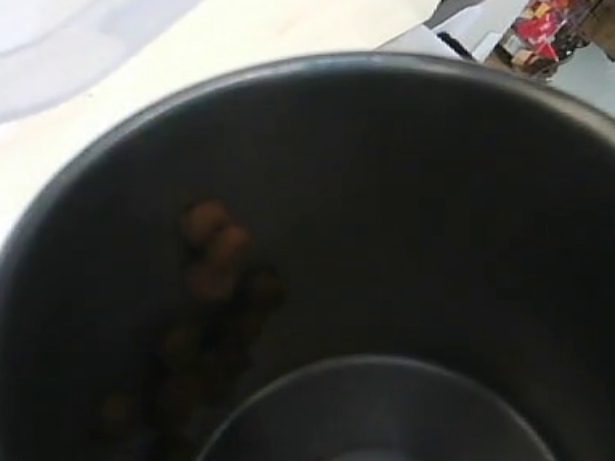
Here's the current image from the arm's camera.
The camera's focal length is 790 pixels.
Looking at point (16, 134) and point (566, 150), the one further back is point (16, 134).
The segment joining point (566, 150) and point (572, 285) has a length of 2 cm.
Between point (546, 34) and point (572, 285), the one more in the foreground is point (572, 285).
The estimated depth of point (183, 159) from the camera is 11 cm.
